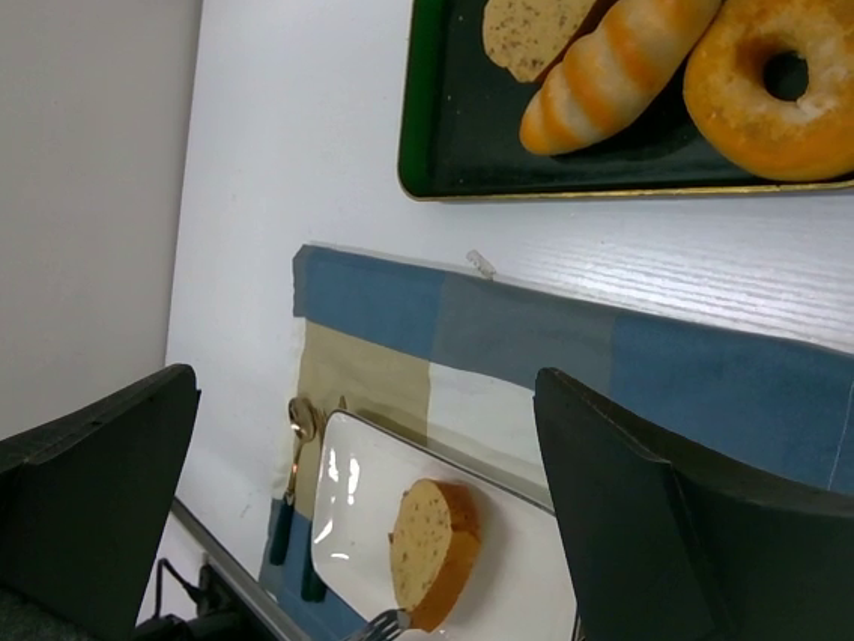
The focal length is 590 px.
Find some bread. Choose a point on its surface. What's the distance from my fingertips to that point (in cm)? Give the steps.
Where the fingertips would meet: pixel (362, 378), depth ≈ 14.9 cm
Bread: pixel (433, 551), depth ≈ 39.4 cm
Forward = object depth − fingertip depth = 39.4 − 14.9 = 24.5 cm
Right of the fingertips ≈ 3.8 cm
Down from the fingertips ≈ 14.7 cm
Distance = √(forward² + right² + down²) = √(24.5² + 3.8² + 14.7²) = 28.8 cm
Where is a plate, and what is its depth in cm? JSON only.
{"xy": [343, 525], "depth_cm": 50.8}
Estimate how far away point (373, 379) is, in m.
0.491
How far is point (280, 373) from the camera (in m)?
0.619
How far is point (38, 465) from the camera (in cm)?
8.5
